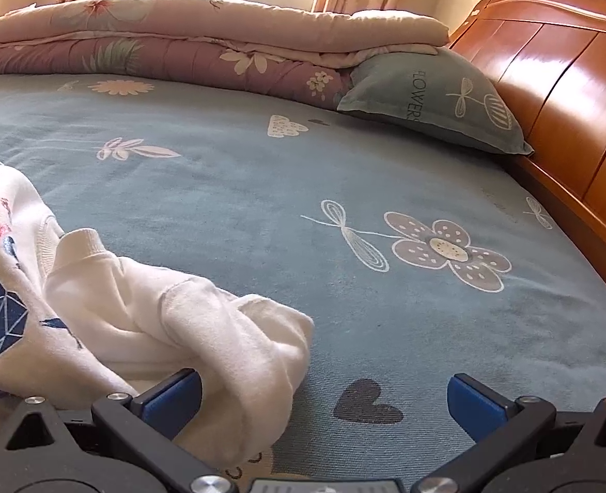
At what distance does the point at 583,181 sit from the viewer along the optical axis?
58.3 cm

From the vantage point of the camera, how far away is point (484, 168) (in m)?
0.774

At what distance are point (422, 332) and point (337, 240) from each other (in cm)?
13.0

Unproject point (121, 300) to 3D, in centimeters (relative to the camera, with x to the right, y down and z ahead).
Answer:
(-7.7, 2.1, 14.9)

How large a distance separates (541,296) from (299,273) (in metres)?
0.277

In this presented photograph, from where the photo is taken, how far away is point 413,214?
474 mm

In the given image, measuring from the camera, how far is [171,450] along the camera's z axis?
0.208 ft

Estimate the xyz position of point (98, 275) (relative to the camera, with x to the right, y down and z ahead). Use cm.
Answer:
(-8.9, 1.1, 15.0)

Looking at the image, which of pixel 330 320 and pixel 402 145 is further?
pixel 402 145

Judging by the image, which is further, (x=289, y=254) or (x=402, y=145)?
(x=402, y=145)

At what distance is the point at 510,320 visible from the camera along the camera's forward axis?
1.049 feet

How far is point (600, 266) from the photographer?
492 millimetres

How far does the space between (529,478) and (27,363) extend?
0.459 feet

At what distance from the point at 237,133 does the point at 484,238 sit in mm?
389

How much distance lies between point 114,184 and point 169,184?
0.062 m

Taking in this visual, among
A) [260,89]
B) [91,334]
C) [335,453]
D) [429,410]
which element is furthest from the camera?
[260,89]

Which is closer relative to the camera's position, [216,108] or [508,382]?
[508,382]

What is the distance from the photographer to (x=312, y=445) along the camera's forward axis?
0.188 m

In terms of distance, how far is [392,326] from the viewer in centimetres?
28.3

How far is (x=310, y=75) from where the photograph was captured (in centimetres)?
85.3

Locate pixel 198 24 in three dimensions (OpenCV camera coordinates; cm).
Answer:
(-25.8, -54.5, 80.6)

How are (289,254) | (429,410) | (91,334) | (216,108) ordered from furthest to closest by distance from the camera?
1. (216,108)
2. (289,254)
3. (429,410)
4. (91,334)

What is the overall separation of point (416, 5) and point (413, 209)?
2.255 m
